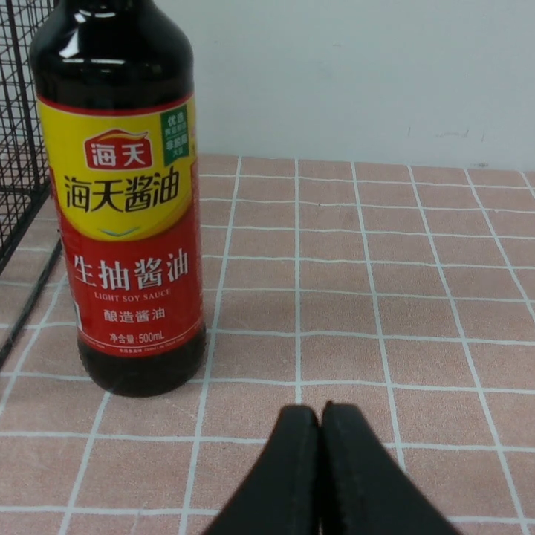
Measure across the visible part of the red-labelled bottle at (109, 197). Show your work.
Actual size ~ 5.5 cm
Edges: (54, 200), (198, 194)
Size in the image = sqrt((198 - 54)**2 + (200 - 194)**2) = 144 px
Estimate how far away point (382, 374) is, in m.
0.359
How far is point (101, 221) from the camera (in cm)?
25.7
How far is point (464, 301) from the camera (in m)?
0.421
